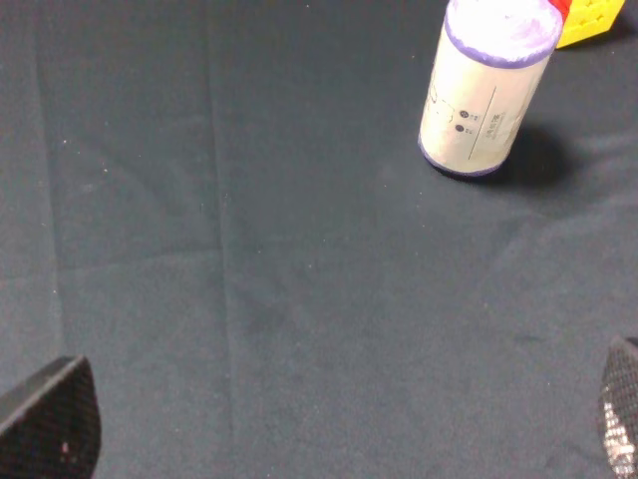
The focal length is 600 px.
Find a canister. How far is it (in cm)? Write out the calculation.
Pixel: (485, 84)
Endpoints: (433, 68), (535, 92)
Apparent size = √((535 - 433)² + (92 - 68)²) = 105 px
Physical size ≈ 6.2 cm
Distance = focal length × physical size / apparent size = 600 × 6.2 / 105 = 35.4 cm
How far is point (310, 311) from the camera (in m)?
0.377
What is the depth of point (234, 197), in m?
0.420
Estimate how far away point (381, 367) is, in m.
0.359
